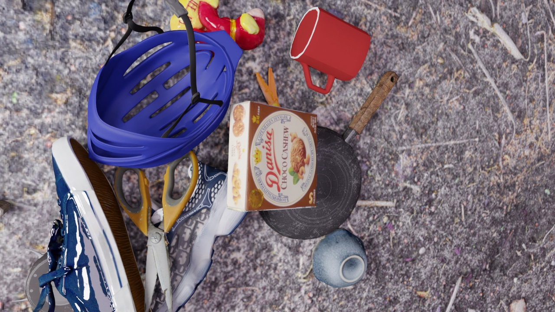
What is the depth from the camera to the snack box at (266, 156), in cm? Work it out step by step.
Edge pixels: (267, 104), (267, 210)
Physical size parallel to the image plane: about 15.2 cm
Apparent size = 210 - 104 = 106 px
Focal length: about 400 px
Depth = focal length * physical size / apparent size = 400 * 15.2 / 106 = 57.4 cm
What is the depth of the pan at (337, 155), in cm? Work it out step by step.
Edge pixels: (396, 72), (286, 236)
Physical size parallel to the image plane: about 33.9 cm
Apparent size = sqrt((396 - 286)^2 + (236 - 72)^2) = 197 px
Depth = focal length * physical size / apparent size = 400 * 33.9 / 197 = 68.8 cm
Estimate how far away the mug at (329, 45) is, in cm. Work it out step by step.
Edge pixels: (344, 21), (309, 88)
Physical size parallel to the image plane: about 12.1 cm
Apparent size = sqrt((344 - 309)^2 + (88 - 21)^2) = 76 px
Depth = focal length * physical size / apparent size = 400 * 12.1 / 76 = 63.7 cm
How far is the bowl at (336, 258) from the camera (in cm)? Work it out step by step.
Edge pixels: (339, 228), (339, 287)
Physical size parallel to the image plane: about 10.5 cm
Apparent size = 287 - 228 = 59 px
Depth = focal length * physical size / apparent size = 400 * 10.5 / 59 = 71.2 cm
